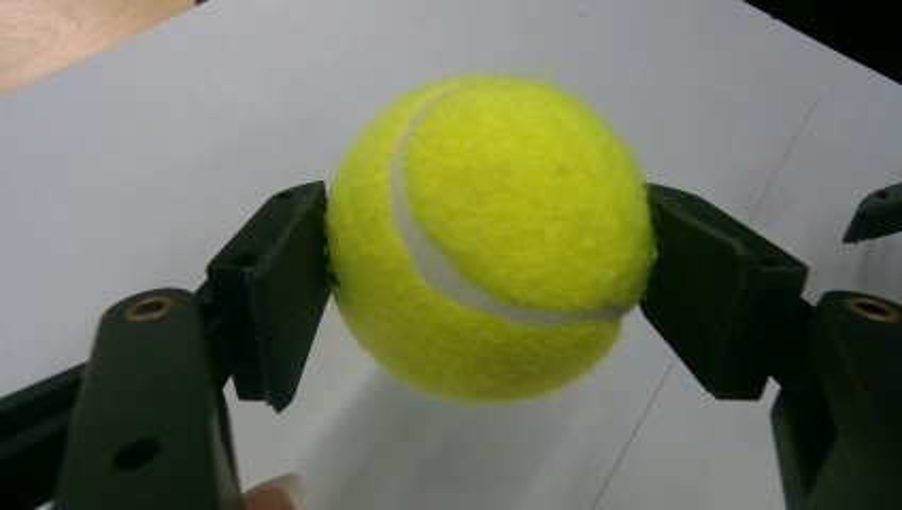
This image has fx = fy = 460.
**Question:** the depth at the tennis ball at (490, 228)?
**Answer:** About 0.083 meters.

**Question:** 0.1 meters wide hole, the tennis ball at (490, 228) pass or not
Return a boolean.
**Answer:** True

